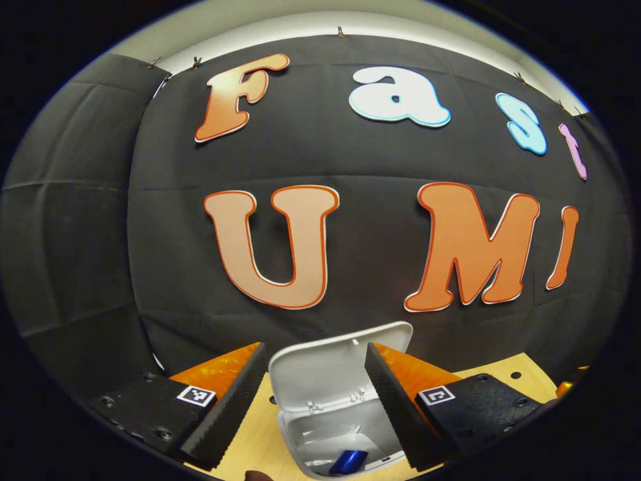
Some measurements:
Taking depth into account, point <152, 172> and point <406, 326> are 706 mm apart.
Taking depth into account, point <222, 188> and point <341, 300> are 396 mm apart.
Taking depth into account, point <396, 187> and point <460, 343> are 530 mm apart.
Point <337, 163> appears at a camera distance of 400 mm.
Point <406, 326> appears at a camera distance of 259 mm.
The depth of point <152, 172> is 435 mm.
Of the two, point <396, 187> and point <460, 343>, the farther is point <460, 343>.
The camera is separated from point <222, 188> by 440 mm.
